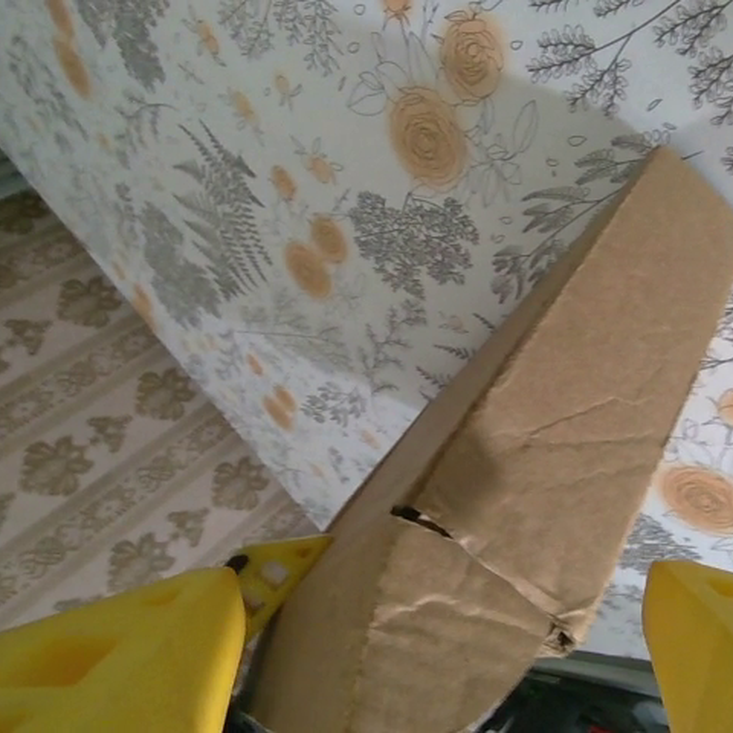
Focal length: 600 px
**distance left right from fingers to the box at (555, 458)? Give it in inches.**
Just about 0.9in to the right.

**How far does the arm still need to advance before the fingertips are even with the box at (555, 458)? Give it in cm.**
Approximately 2.8cm.

